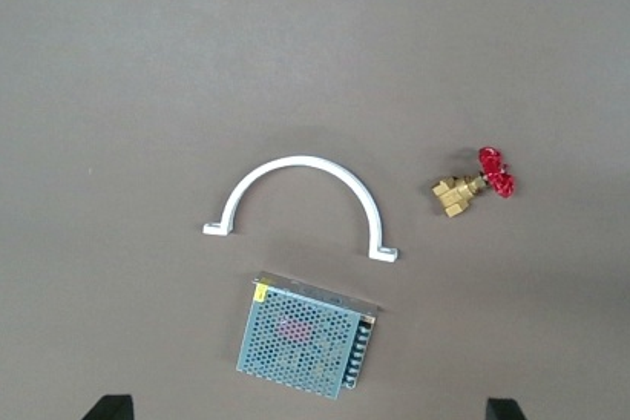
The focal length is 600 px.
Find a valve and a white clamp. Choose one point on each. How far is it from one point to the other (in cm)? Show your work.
Valve: pixel (456, 192), depth: about 57.6 cm
White clamp: pixel (216, 229), depth: about 60.6 cm
Gap across the image: about 24.1 cm
Depth gap = 60.6 - 57.6 = 3.0 cm
Distance = sqrt(gap across the image^2 + depth gap^2) = sqrt(24.1^2 + 3.0^2) = 24.3 cm
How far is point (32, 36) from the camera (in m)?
0.616
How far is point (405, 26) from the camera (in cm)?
57.6
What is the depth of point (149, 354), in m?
0.663
